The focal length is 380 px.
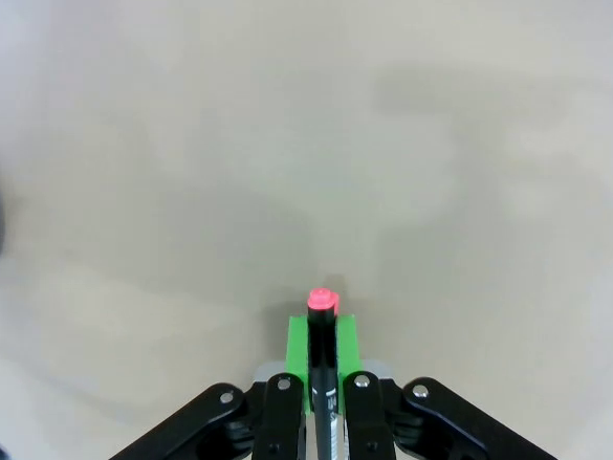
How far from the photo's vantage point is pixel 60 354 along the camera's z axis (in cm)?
21.4

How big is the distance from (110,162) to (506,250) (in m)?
0.190

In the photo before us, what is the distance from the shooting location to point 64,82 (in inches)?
6.27

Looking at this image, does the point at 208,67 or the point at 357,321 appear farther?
the point at 357,321

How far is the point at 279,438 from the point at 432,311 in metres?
0.104

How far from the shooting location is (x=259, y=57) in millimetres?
145

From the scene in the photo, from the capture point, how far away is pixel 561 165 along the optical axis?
13.7cm

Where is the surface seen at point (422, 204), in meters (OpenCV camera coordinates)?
(0.048, -0.010, 0.152)

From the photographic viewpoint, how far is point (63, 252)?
0.619ft

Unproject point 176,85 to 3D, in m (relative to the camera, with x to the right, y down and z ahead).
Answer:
(-0.057, -0.064, 0.153)

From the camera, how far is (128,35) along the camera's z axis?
0.148m

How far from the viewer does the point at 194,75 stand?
5.92 inches

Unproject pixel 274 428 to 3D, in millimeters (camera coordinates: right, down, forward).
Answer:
(-9, 50, 88)

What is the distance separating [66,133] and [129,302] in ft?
0.317

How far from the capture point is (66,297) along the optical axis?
0.648ft

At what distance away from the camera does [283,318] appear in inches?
6.96

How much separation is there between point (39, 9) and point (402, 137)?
8.19 inches

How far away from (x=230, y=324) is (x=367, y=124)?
11.4 cm

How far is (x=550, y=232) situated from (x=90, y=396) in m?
0.296

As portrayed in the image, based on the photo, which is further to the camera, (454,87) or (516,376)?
(516,376)
